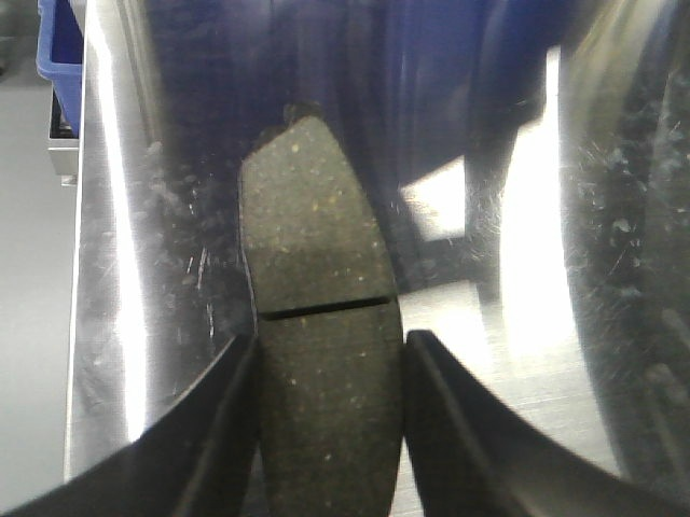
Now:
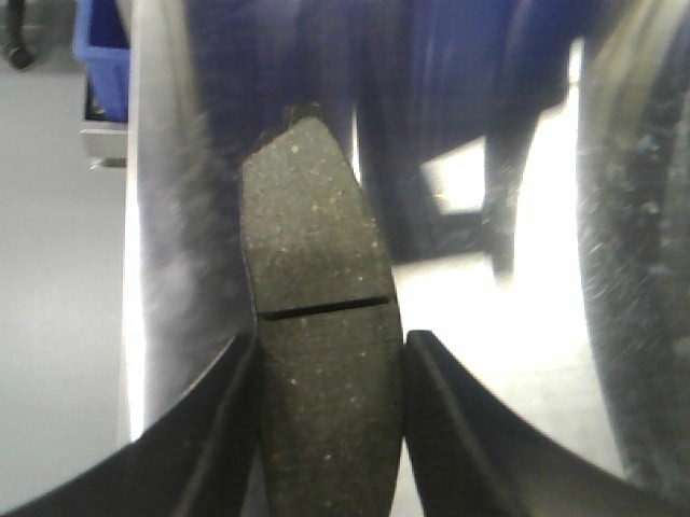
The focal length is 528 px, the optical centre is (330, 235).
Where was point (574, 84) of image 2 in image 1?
[550, 98]
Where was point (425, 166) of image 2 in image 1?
[407, 189]
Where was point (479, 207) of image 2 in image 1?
[462, 230]
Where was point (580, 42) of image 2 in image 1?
[554, 54]
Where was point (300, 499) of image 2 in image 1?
on the gripper
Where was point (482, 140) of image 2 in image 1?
[461, 160]
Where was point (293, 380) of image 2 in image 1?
on the gripper
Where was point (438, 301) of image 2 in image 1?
hidden
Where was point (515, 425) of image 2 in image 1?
on the gripper
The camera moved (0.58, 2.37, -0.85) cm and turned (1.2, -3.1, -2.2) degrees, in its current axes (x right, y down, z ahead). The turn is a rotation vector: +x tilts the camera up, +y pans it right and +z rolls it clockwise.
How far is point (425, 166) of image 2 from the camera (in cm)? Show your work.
In image 1: (407, 189)
Lens distortion: small
Without the rotation = (407, 189) rotated by (-1.2, 3.1, 2.2) degrees = (438, 203)
Parallax in y = 203 - 166 = 37 px
Pixels from centre = 203 - 235 = -32 px
Depth = (focal length * move down - pixels from centre * move ahead) / parallax = (528 * 2.37 - (-32) * (-0.85)) / 37 = (1251.36 - 27.2) / 37 = 1224.16 / 37 = 33.1 cm
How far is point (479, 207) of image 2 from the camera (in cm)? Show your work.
In image 1: (462, 230)
Lens distortion: small
Without the rotation = (462, 230) rotated by (-1.2, 3.1, 2.2) degrees = (493, 247)
Parallax in y = 247 - 207 = 40 px
Pixels from centre = 247 - 235 = 12 px
Depth = (focal length * move down - pixels from centre * move ahead) / parallax = (528 * 2.37 - 12 * (-0.85)) / 40 = (1251.36 - (-10.2)) / 40 = 1261.56 / 40 = 31.5 cm
